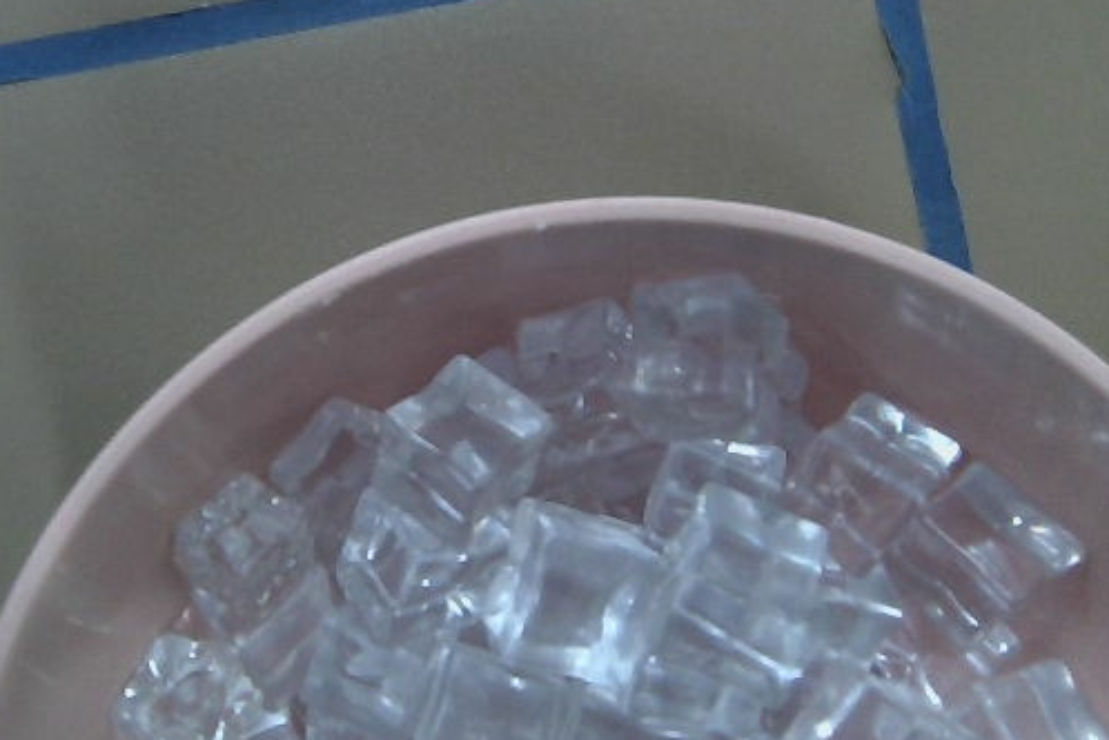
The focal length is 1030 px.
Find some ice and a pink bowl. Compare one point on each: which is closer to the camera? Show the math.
Ice: pixel (876, 462), depth ≈ 19.0 cm
Pink bowl: pixel (900, 326), depth ≈ 16.4 cm
Depths: 16.4 < 19.0
Closer to the camera: pink bowl
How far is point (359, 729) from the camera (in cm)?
19.1
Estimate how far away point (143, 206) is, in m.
0.25
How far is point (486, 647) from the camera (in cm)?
18.7
